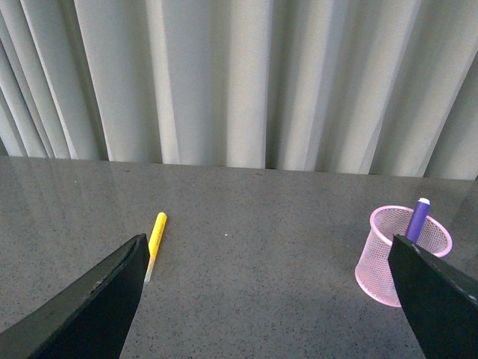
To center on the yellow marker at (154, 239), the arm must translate left.
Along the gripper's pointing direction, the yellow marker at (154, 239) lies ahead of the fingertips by 266 mm.
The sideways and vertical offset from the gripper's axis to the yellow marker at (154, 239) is 134 mm to the left and 225 mm down.
